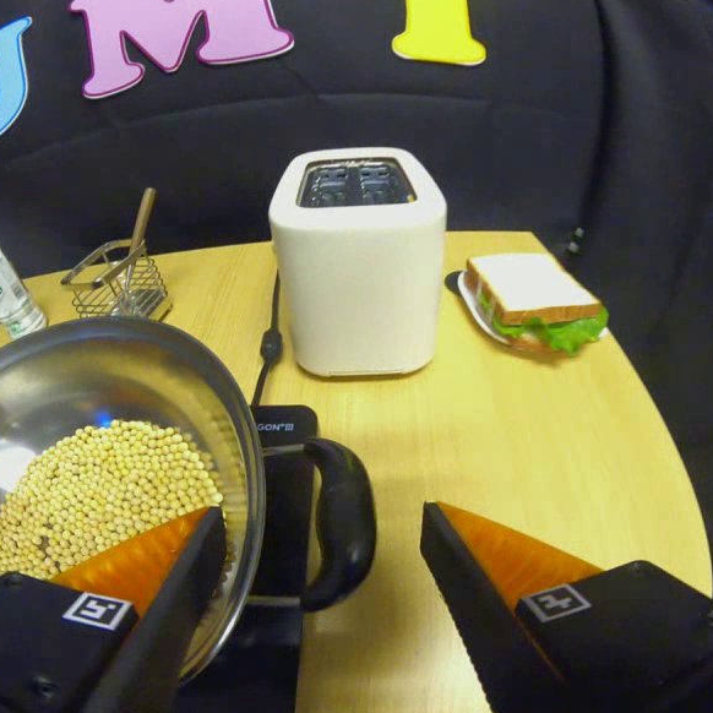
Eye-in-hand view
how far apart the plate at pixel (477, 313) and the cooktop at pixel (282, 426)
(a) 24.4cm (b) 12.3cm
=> a
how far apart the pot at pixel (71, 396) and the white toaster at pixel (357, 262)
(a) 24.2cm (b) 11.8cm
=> a
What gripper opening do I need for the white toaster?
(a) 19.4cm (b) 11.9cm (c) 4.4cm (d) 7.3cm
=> b
